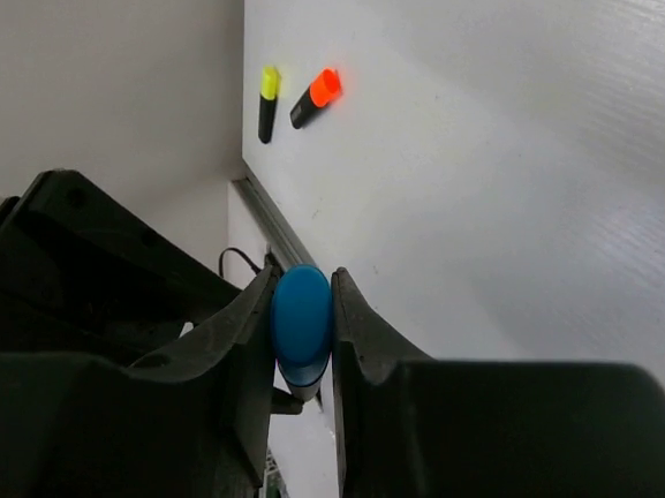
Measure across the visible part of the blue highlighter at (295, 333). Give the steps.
Actual size ~ 1.2 cm
Edges: (271, 333), (331, 333)
Apparent size = 331 - 271 = 60 px
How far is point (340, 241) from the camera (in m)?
0.48
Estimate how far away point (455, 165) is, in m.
0.31
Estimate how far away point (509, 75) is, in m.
0.26
